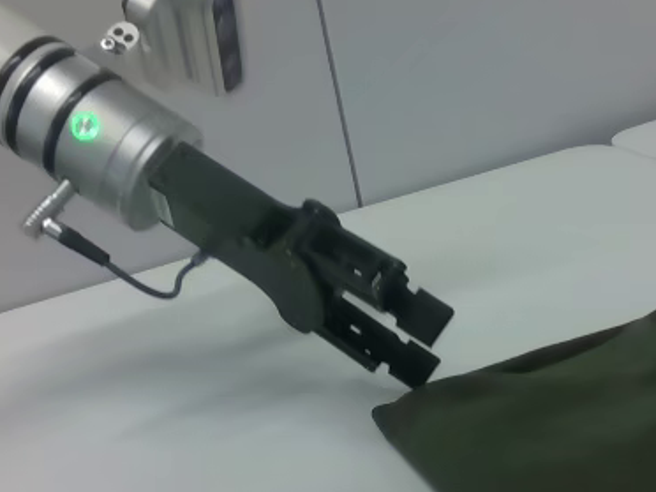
**Question:** Answer this for the image: point (x=316, y=390) closer to the camera than point (x=512, y=180)? Reply YES or NO.
**Answer:** YES

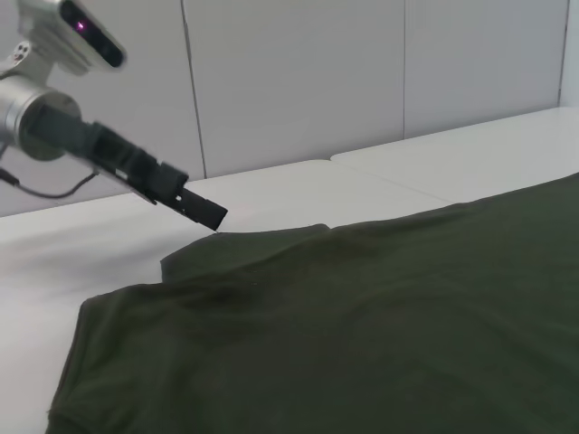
**Question:** Answer this for the image: point (x=333, y=136) closer to the camera than point (x=233, y=359)? Reply YES or NO.
**Answer:** NO

